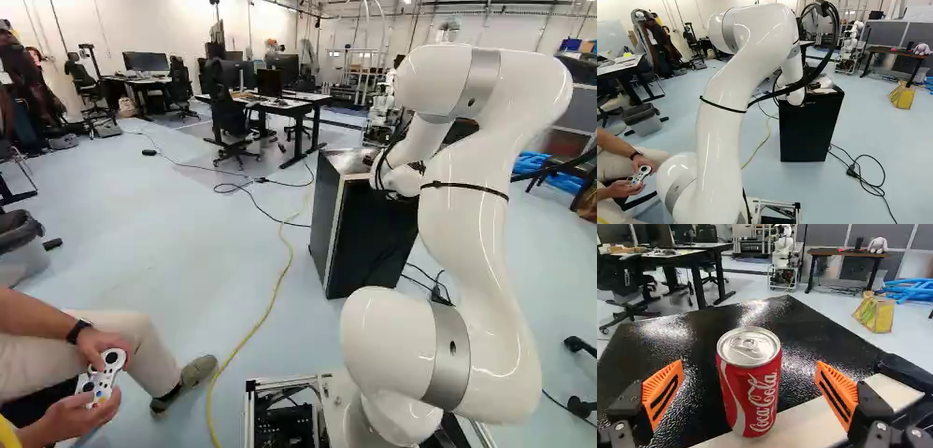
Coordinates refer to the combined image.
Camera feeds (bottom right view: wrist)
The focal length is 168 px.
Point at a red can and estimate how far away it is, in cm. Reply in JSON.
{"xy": [759, 400], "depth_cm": 14.2}
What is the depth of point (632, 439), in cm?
9.7
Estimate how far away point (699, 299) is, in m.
2.144
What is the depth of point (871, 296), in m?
1.935
